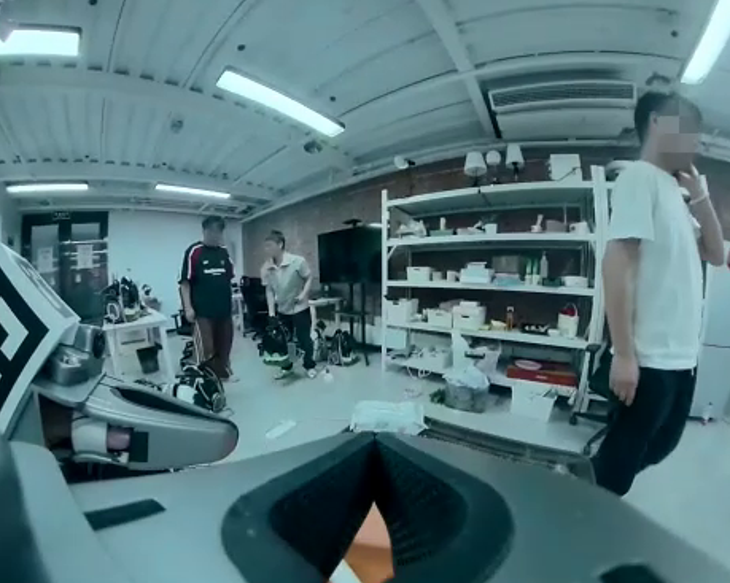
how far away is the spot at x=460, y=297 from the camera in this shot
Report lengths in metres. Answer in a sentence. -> The camera sees the spot at x=460, y=297 at a depth of 2.53 m.
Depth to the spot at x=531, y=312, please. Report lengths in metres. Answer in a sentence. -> The spot at x=531, y=312 has a depth from the camera of 2.07 m.
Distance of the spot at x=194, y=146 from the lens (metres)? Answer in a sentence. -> Along the camera's viewing axis, the spot at x=194, y=146 is 2.58 m out.
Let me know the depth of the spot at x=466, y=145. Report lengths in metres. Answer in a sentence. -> The picture puts the spot at x=466, y=145 at a depth of 2.34 m.
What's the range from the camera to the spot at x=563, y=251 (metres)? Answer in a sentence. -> The camera is separated from the spot at x=563, y=251 by 1.91 m.
